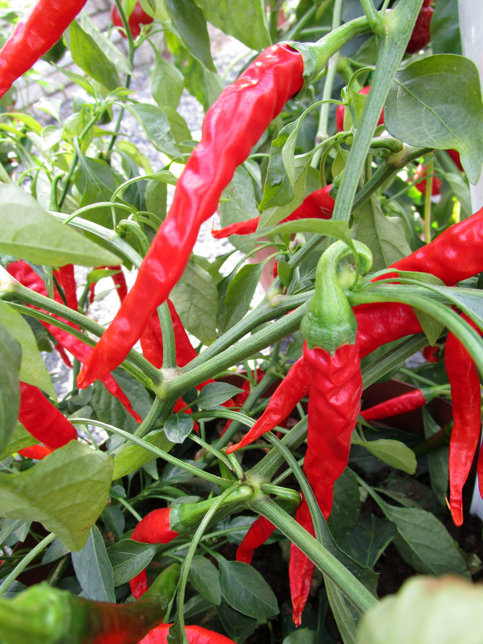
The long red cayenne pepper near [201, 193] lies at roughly 201 mm from the camera.
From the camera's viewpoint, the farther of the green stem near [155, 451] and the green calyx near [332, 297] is the green stem.
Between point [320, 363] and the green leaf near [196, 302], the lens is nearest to point [320, 363].
